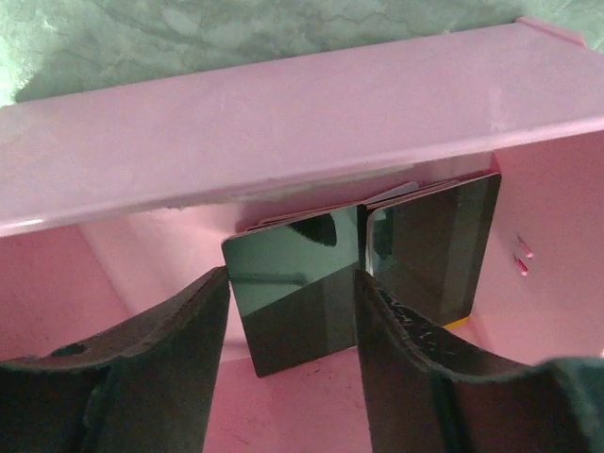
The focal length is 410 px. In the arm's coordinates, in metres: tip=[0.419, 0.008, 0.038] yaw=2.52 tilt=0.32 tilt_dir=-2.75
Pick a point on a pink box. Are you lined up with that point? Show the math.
Pink box: at (51, 245)
Where the gripper would land: (285, 247)
Offset right in the image: about -0.081 m
Offset up in the image: about 0.015 m
Image right, in the arm's axes = (cos(yaw), sin(yaw)) = (cos(2.52), sin(2.52)) = (-0.813, 0.582)
Image up, in the arm's axes = (-sin(yaw), cos(yaw)) = (-0.582, -0.813)
Move = offset right * image right + offset up * image up = -0.081 * (-0.813, 0.582) + 0.015 * (-0.582, -0.813) = (0.057, -0.059) m
Goal = tip + move = (0.419, 0.008) + (0.057, -0.059) = (0.476, -0.051) m
Length of the move = sqrt(0.057^2 + (-0.059)^2) = 0.082 m
Lined up (within 0.02 m)? 0.082 >= 0.02, so no
